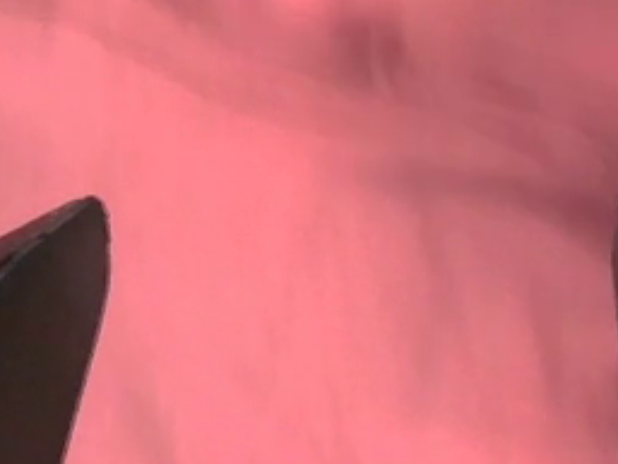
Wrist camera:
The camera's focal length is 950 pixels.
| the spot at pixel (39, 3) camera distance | 9.7 inches. |
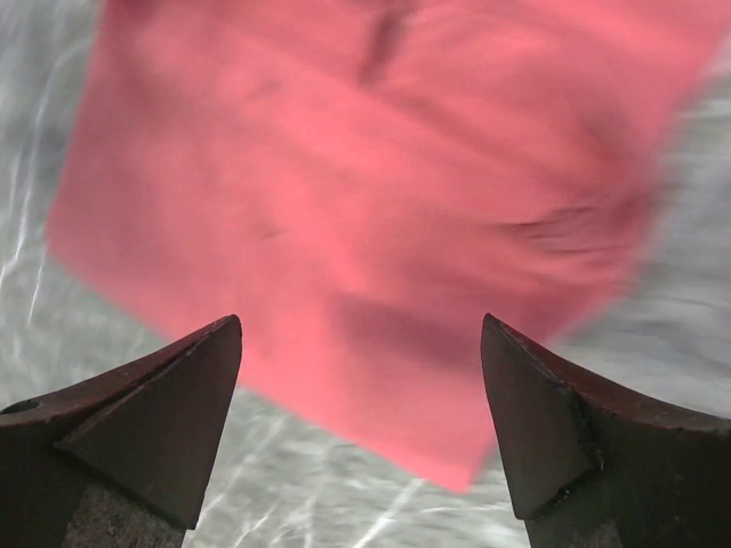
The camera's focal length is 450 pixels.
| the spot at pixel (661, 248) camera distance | 6.8 inches. |
